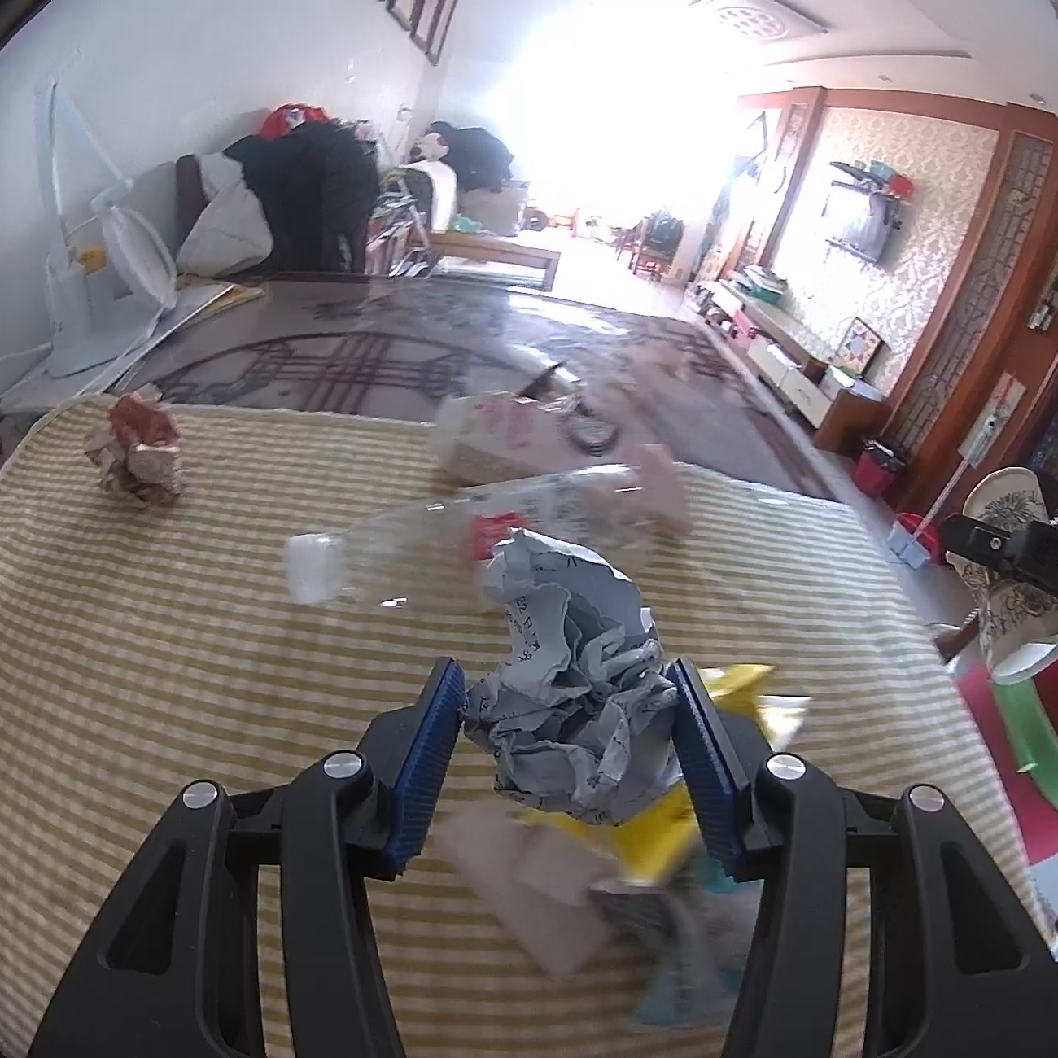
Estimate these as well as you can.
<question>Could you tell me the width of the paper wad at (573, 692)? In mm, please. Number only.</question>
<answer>38</answer>
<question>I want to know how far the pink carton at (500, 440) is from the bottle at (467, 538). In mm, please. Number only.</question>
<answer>82</answer>
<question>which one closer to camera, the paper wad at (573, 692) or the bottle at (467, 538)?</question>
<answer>paper wad</answer>
